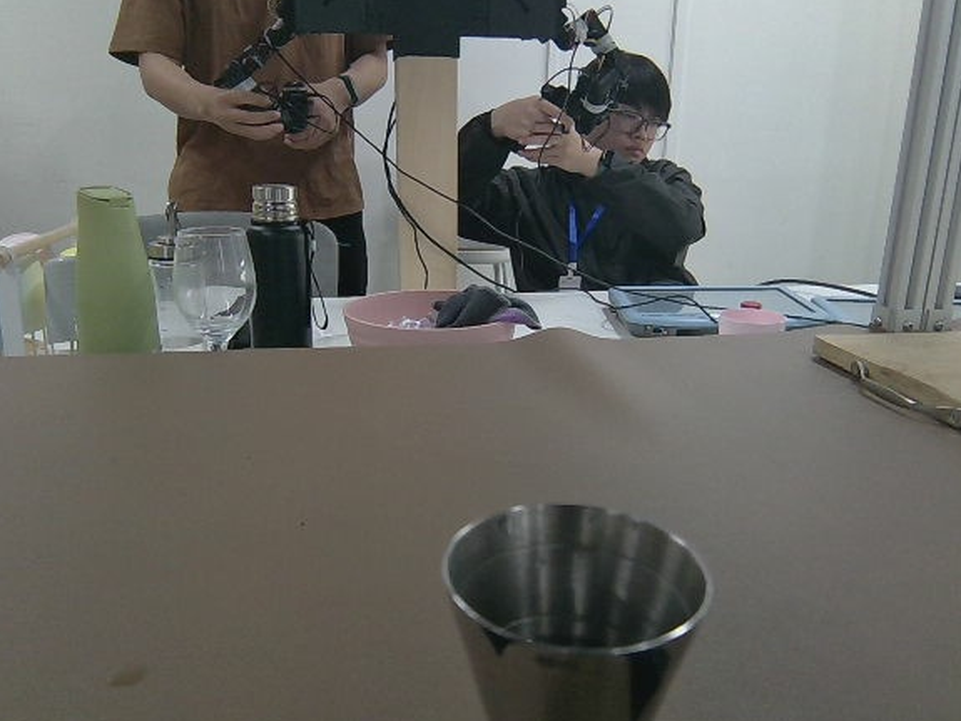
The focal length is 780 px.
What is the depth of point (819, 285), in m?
1.418
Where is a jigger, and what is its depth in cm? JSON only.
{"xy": [580, 603], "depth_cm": 15.9}
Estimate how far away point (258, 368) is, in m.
0.624
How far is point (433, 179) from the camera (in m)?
1.250
